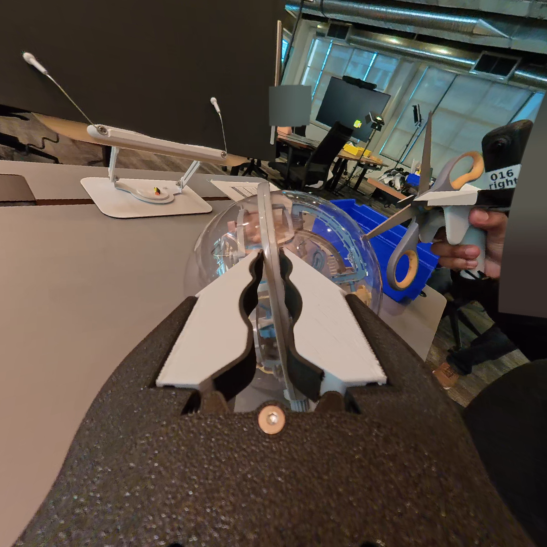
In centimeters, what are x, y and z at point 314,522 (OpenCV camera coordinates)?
(0.7, 4.2, 3.8)

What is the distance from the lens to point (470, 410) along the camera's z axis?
0.949 feet

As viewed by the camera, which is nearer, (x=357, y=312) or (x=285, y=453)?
(x=285, y=453)

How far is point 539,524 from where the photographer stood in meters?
0.180

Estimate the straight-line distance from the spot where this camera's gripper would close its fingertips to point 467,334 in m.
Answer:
2.464

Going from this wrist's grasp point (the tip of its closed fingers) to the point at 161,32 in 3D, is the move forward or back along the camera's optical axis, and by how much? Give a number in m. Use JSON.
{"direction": "forward", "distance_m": 0.187}

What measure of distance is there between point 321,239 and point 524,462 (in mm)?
280

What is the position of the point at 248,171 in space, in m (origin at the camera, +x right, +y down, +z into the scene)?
(-0.339, -1.367, 3.089)

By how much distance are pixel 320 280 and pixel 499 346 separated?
180.1cm

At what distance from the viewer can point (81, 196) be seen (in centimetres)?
42.3

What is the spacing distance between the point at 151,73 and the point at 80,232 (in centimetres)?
26.4

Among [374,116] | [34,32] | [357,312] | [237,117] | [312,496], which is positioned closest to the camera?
[312,496]

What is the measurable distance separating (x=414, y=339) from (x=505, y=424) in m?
0.187

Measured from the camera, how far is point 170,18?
34.2 centimetres

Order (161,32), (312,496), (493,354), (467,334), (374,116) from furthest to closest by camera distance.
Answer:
(374,116), (467,334), (493,354), (161,32), (312,496)

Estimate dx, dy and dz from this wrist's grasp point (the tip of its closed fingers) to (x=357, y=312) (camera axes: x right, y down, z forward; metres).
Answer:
(0.032, 0.029, -0.066)

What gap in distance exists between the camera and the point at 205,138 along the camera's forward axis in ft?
1.385

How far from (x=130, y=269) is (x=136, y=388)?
317 millimetres

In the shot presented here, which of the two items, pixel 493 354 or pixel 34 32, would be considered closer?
pixel 34 32

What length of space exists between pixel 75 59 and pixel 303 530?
0.483 m

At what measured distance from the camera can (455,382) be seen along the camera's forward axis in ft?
4.828

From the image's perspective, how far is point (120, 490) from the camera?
42mm

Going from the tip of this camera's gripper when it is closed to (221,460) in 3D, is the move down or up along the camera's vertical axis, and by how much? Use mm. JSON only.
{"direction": "down", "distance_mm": 52}

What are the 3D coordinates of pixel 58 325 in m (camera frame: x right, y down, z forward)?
(-0.223, 0.054, 0.238)

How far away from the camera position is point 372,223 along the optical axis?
679 millimetres

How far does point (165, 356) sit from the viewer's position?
70 millimetres
